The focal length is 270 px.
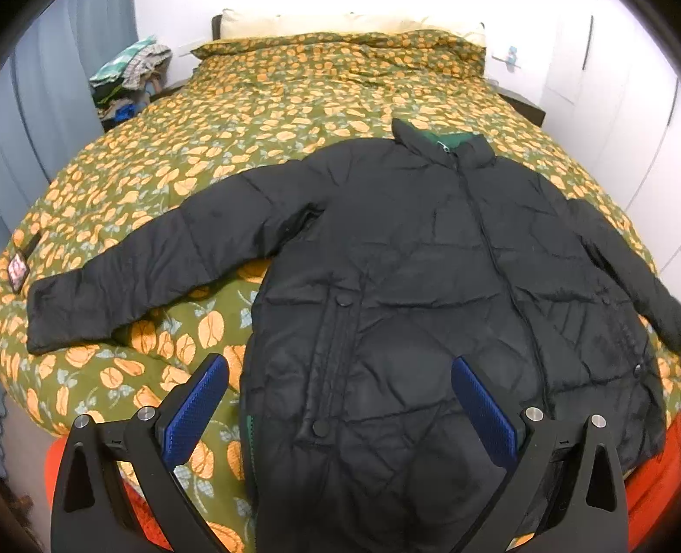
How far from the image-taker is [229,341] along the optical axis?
23.3 centimetres

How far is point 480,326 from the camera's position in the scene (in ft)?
0.715

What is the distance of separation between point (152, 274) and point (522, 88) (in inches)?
92.54

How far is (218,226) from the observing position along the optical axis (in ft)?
0.943

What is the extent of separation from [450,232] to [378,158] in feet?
0.583

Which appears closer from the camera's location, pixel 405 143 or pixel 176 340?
pixel 176 340

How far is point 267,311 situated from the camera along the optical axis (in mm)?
237

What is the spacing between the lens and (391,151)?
0.408 metres

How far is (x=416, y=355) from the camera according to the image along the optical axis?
201 mm

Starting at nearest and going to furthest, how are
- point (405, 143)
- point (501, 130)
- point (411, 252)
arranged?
point (411, 252), point (405, 143), point (501, 130)

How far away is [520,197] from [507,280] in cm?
21.0

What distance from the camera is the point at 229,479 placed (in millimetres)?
145

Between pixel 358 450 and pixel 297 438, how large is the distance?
0.045 metres

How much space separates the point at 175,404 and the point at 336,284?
0.663ft

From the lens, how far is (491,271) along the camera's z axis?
0.269 metres

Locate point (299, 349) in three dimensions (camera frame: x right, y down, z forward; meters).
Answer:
(-0.033, 0.060, 0.211)

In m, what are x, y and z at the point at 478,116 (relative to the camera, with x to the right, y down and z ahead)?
(0.468, -0.543, 0.696)

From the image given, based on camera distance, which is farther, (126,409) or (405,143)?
(405,143)

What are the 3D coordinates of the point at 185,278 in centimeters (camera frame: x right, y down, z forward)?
(-16.6, 0.2, 25.1)

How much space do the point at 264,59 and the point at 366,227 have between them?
1.369 metres

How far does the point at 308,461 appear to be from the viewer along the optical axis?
0.150 m

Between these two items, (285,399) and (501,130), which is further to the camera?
(501,130)

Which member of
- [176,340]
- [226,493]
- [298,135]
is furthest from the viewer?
[298,135]
